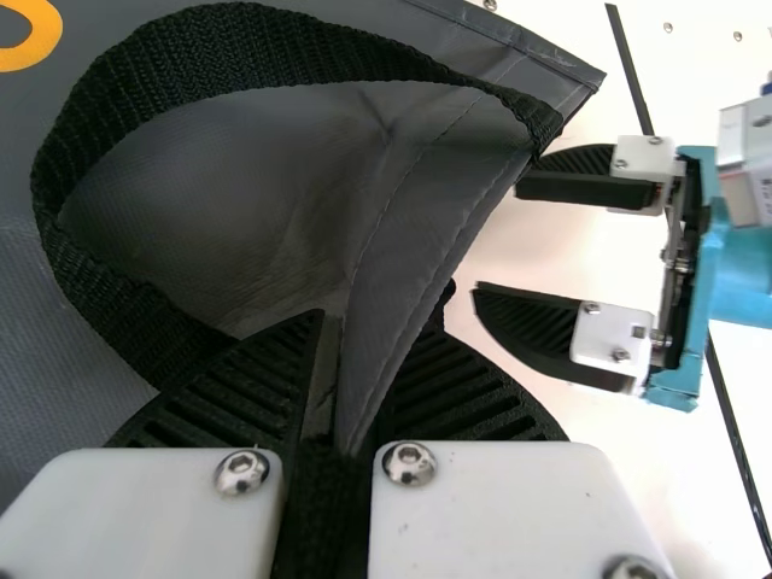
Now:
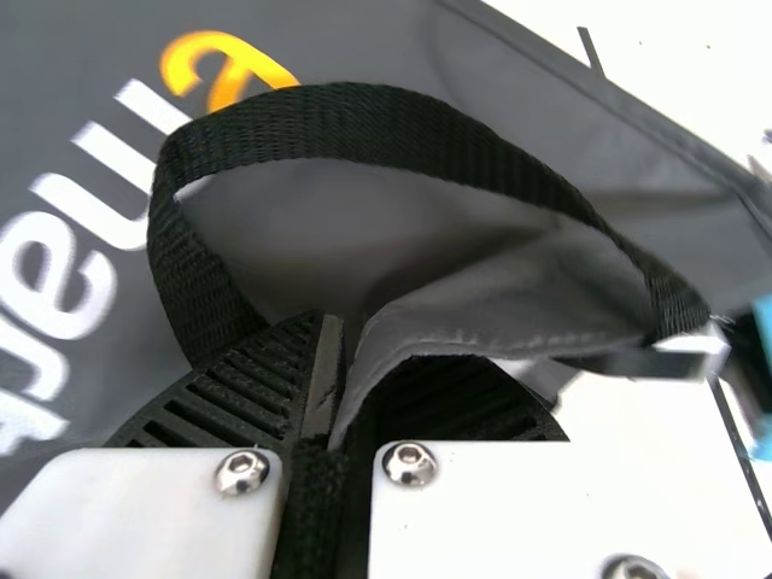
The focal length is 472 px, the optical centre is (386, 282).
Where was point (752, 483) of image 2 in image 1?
[749, 489]
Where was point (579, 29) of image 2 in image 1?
[605, 8]
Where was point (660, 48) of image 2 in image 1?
[687, 35]
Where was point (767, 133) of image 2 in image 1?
out of view
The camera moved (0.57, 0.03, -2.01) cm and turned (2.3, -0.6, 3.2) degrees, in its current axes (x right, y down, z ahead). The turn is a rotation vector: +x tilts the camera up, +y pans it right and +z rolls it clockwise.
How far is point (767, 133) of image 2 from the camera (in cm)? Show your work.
Same point in image 1: out of view, so can't triangulate
Estimated depth ~ 62.6 cm
